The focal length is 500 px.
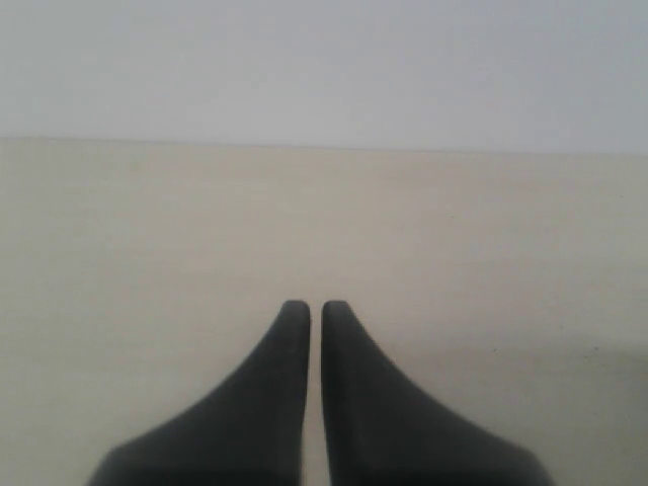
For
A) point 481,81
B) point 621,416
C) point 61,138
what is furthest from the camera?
point 61,138

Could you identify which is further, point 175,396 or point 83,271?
point 83,271

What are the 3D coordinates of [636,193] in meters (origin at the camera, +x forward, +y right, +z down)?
(0.595, 0.371, -0.032)

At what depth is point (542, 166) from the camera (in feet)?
2.15

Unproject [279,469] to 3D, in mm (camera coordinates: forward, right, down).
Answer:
(51, -4, 25)

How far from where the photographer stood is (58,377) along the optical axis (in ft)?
1.16

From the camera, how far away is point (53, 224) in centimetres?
51.7

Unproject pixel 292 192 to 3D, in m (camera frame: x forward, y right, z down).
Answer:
(0.586, -0.035, -0.033)

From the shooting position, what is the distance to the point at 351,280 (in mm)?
448

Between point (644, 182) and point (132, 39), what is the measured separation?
0.66 meters

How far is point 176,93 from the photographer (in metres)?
0.66

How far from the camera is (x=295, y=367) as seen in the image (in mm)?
84

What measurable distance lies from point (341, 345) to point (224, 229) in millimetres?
437

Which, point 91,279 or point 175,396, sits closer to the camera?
point 175,396

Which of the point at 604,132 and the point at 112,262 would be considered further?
the point at 604,132

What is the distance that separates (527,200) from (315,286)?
28.9 cm

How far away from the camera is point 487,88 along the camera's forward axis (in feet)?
2.11

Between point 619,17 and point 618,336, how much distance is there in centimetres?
39.9

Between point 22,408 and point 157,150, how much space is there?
0.41m

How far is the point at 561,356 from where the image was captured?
37.7cm

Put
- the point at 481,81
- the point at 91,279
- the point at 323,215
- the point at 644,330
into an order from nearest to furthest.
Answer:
the point at 644,330, the point at 91,279, the point at 323,215, the point at 481,81

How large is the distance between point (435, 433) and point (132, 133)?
707 mm

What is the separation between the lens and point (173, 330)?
0.39 meters
